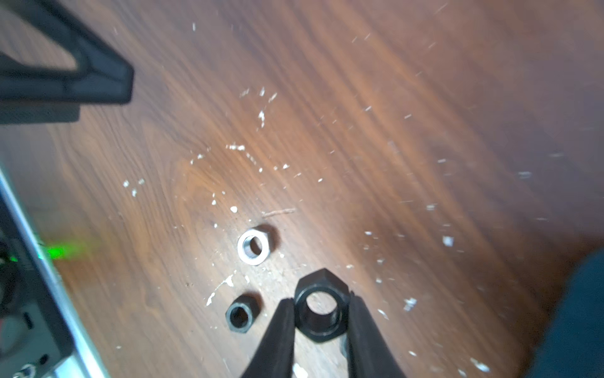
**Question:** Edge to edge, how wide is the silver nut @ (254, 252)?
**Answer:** 2.9cm

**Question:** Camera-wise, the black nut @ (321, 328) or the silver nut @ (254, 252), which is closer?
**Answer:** the black nut

